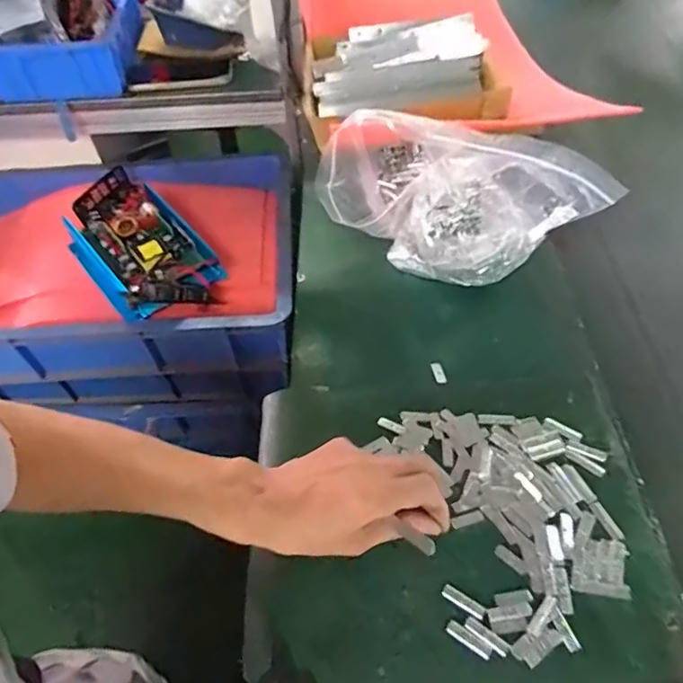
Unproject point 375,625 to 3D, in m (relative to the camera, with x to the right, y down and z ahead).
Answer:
(0.023, 0.196, 0.369)

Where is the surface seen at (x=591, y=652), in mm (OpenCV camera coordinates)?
(163, 203, 349)

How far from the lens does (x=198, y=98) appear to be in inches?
34.14

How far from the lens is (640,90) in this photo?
1169mm

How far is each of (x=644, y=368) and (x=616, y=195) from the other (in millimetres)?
809

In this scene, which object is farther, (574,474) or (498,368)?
(498,368)

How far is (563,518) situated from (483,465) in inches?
2.69

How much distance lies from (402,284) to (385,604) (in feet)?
1.089

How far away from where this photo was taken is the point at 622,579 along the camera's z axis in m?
0.376

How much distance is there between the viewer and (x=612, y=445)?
0.436m

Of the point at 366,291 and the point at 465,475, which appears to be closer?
the point at 465,475

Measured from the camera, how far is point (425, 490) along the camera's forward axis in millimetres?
365

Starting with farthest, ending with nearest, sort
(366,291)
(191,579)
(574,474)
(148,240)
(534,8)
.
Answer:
(534,8) → (191,579) → (148,240) → (366,291) → (574,474)

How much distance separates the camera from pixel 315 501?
35.0 centimetres

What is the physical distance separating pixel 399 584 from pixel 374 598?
0.066ft

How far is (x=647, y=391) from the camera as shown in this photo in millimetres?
1129

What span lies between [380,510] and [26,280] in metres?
0.755

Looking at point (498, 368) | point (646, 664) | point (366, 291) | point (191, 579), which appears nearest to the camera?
point (646, 664)

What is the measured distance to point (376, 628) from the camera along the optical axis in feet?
1.207

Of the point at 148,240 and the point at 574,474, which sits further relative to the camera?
the point at 148,240

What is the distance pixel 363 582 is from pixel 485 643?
9.0 centimetres

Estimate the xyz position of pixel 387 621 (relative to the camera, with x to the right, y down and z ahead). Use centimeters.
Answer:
(3.2, 19.4, 37.0)

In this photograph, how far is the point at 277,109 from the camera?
87.4cm
